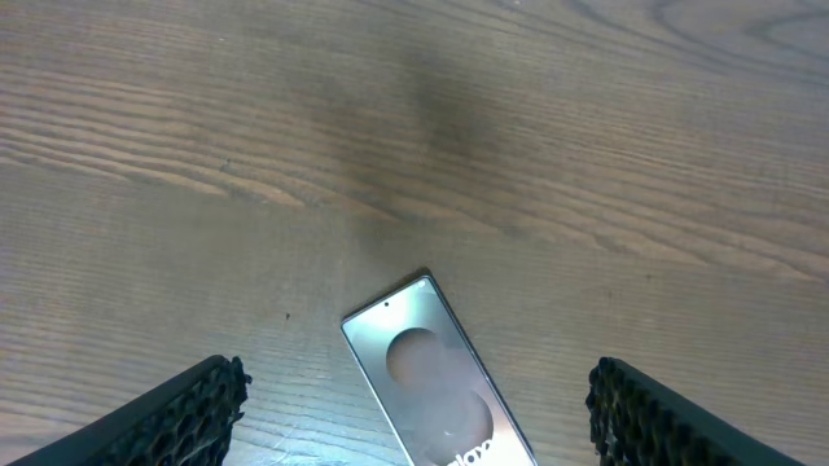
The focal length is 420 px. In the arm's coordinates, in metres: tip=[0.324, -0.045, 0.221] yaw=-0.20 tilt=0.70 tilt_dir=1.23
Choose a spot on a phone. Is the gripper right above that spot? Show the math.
Phone: pixel (456, 429)
Spot straight below the gripper: (381, 350)
Error right in the image ≈ 0.056 m
Error up in the image ≈ -0.057 m
Image right, in the arm's axes = (cos(yaw), sin(yaw)) = (cos(-0.20), sin(-0.20)) = (0.980, -0.199)
Image up, in the arm's axes = (-sin(yaw), cos(yaw)) = (0.199, 0.980)
Move = error right × image right + error up × image up = 0.056 × (0.980, -0.199) + (-0.057) × (0.199, 0.980) = (0.044, -0.067) m
Target = tip + move = (0.324, -0.045) + (0.044, -0.067) = (0.368, -0.112) m
Distance to move = √(0.044² + (-0.067)²) = 0.080 m
Lined up (within 0.02 m)? 0.080 ≥ 0.02, so no
